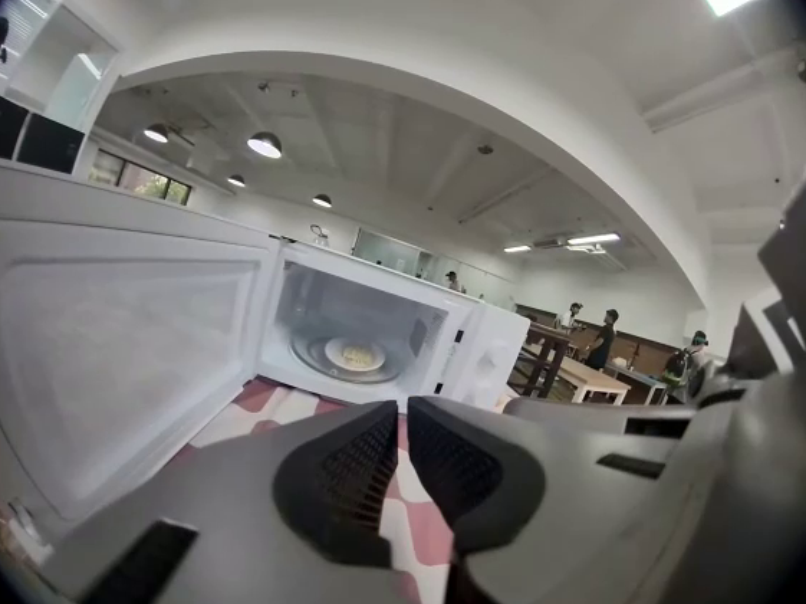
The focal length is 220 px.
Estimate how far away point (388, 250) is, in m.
4.171
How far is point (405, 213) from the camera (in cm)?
418.0
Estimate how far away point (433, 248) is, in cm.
426.2
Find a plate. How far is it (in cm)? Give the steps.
Position in the image: (336, 348)
Edges: (326, 350), (383, 361)
Apparent span = √((383 − 326)² + (361 − 350)²) = 58 px
Physical span ≈ 12.2 cm
Distance from the camera = focal length × physical span ÷ apparent span = 220 × 12.2 ÷ 58 = 46.3 cm
